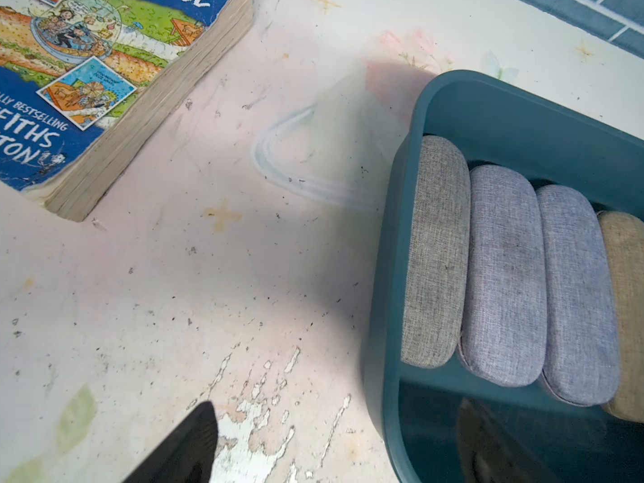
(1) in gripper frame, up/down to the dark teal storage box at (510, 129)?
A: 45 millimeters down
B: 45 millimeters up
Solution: B
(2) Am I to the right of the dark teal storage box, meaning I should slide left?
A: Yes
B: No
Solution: B
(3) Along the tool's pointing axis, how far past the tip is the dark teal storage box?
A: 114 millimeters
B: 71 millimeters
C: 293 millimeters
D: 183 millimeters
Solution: D
